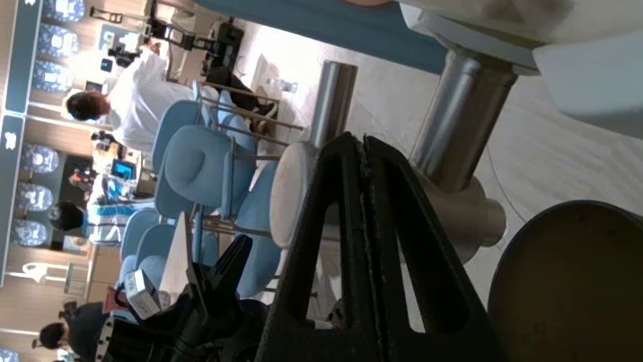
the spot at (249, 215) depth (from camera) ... 274.8 cm.
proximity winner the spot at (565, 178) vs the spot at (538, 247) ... The spot at (538, 247).
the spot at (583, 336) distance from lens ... 24.6 cm.
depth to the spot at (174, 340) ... 71.5 cm.
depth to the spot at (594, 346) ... 24.4 cm.
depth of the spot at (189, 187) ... 294.1 cm.
